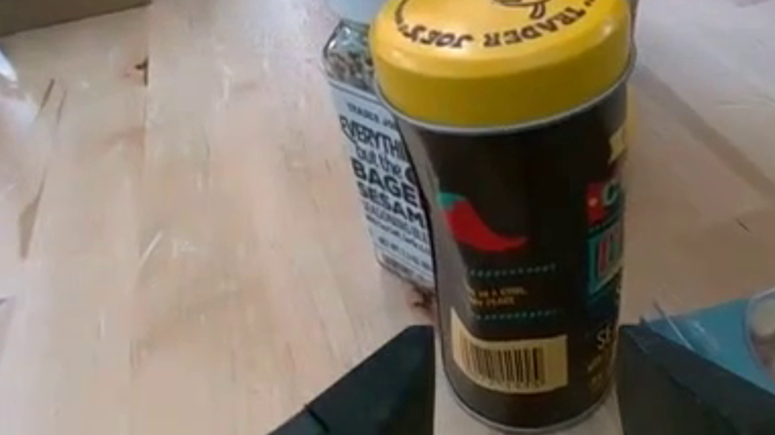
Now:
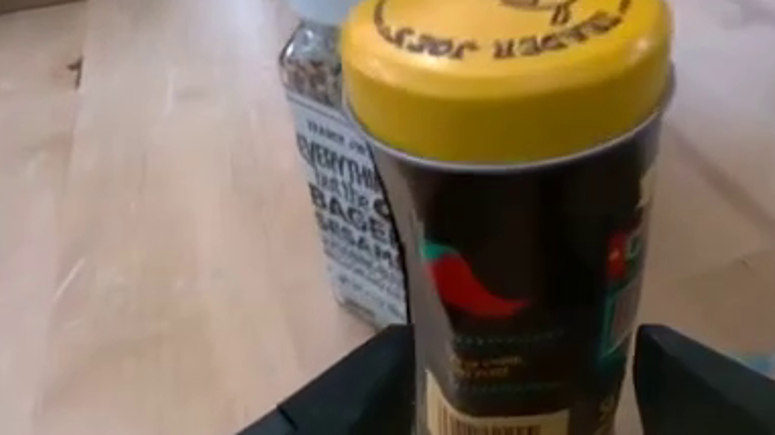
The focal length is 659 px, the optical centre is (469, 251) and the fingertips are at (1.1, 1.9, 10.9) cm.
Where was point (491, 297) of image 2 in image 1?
[496, 237]
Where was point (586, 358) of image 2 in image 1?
[578, 290]
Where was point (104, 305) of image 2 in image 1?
[181, 271]
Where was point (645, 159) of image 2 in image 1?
[614, 121]
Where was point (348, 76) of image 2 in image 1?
[377, 64]
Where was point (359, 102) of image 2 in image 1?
[385, 84]
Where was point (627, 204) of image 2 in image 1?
[601, 158]
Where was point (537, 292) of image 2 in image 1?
[532, 232]
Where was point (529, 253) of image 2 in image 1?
[522, 198]
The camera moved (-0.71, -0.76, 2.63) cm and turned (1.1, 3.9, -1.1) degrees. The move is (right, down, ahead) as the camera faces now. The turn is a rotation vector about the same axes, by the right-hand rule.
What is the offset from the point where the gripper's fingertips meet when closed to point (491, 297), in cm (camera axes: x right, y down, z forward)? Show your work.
Same point in image 1: (496, 237)
Lens distortion: small
Corrected for the turn = (496, 237) rotated by (-1.1, -3.9, 1.1) degrees = (451, 250)
Disparity in y = 250 - 297 = -47 px
Pixels from centre = 250 - 251 = -1 px
Depth = (focal length × move down - pixels from centre × move ahead) / disparity = (659 × (-0.76) - (-1) × 2.63) / (-47) = (-500.84 - (-2.63)) / (-47) = -498.21 / (-47) = 10.6 cm
Right of the camera = (x - centre x) × depth / focal length = (491 - 469) × 10.6 / 659 = 0.4 cm
Down from the camera = (y - centre y) × depth / focal length = (297 - 251) × 10.6 / 659 = 0.7 cm
Offset = (right, down, depth) - fingertips = (0.4, 0.7, 10.6) - (1.1, 1.9, 10.9) = (-0.7, -1.2, -0.3) cm
Between the fingers? maybe
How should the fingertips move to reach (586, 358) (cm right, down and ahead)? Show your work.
Same point in image 1: (578, 290)
Lens distortion: small
Corrected for the turn = (578, 290) rotated by (-1.1, -3.9, 1.1) degrees = (532, 304)
Disparity in x = 532 - 586 = -54 px
Pixels from centre = 532 - 469 = 63 px
Depth = (focal length × move right - pixels from centre × move ahead) / disparity = (659 × (-0.71) - 63 × 2.63) / (-54) = (-467.89 - 165.69) / (-54) = -633.58 / (-54) = 11.7 cm
Right of the camera = (x - centre x) × depth / focal length = (586 - 469) × 11.7 / 659 = 2.1 cm
Down from the camera = (y - centre y) × depth / focal length = (358 - 251) × 11.7 / 659 = 1.9 cm
Offset = (right, down, depth) - fingertips = (2.1, 1.9, 11.7) - (1.1, 1.9, 10.9) = (1.0, 0.0, 0.8) cm
Between the fingers? maybe
